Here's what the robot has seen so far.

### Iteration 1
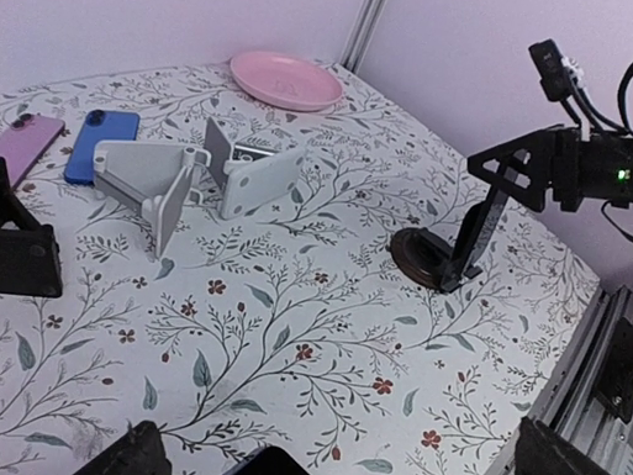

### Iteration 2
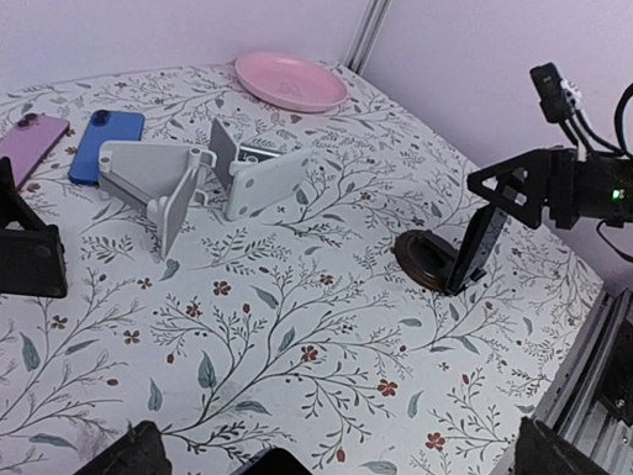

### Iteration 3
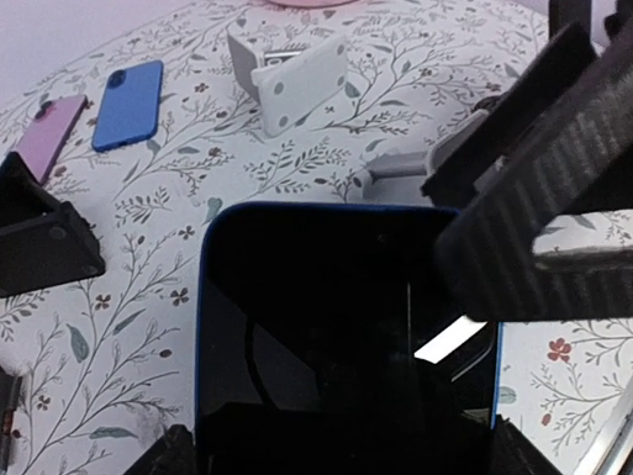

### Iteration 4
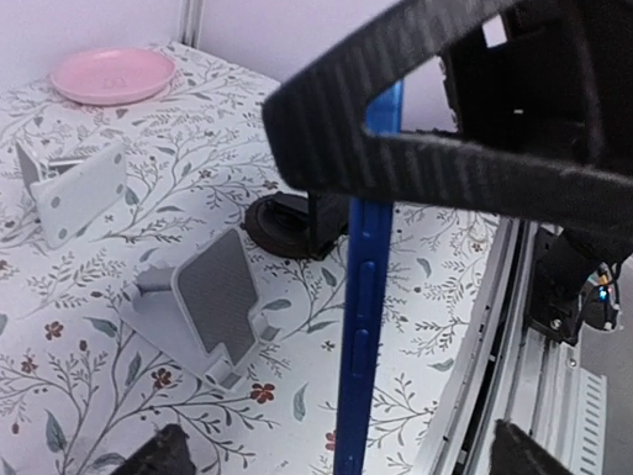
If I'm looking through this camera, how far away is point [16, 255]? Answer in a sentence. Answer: It's roughly 31.4 cm from the lens.
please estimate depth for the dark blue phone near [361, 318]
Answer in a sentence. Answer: That's 8.2 cm.
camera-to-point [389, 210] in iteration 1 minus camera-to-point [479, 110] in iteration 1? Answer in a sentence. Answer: I'd say -19.7 cm.
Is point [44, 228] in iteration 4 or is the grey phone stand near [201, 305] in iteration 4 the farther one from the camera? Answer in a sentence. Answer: It would be point [44, 228] in iteration 4.
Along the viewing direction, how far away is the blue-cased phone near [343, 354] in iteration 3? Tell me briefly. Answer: Approximately 9.1 cm.
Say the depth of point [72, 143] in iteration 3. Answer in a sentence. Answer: Its depth is about 38.9 cm.
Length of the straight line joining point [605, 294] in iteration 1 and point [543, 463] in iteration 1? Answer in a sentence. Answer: That's roughly 63.9 cm.
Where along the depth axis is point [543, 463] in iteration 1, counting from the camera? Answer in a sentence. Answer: Point [543, 463] in iteration 1 sits about 7.4 cm away.
